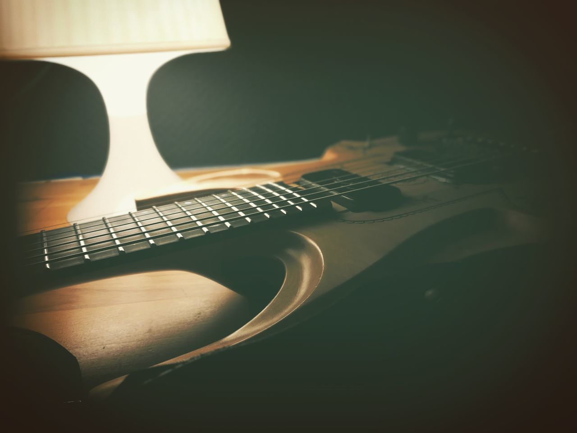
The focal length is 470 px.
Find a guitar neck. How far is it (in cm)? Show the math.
Position in the image: (164, 226)
Endpoints: (23, 255), (321, 193)
Size in the image = √((321 - 23)² + (255 - 193)²) = 304 px
Real size ≈ 19.7 cm
Distance = focal length · real size / size in the image = 470 · 19.7 / 304 = 30.5 cm
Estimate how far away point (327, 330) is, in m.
0.250
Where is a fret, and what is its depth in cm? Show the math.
Position in the image: (294, 193)
Endpoints: (271, 181), (317, 206)
Size in the image = √((317 - 271)² + (206 - 181)²) = 52 px
Real size ≈ 3.8 cm
Distance = focal length · real size / size in the image = 470 · 3.8 / 52 = 34.3 cm
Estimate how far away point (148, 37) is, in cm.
34.3
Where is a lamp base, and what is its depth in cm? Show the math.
Position in the image: (125, 130)
Endpoints: (121, 212), (127, 54)
Size in the image = √((127 - 121)² + (212 - 54)²) = 158 px
Real size ≈ 13.2 cm
Distance = focal length · real size / size in the image = 470 · 13.2 / 158 = 39.3 cm
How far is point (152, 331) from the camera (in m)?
0.284
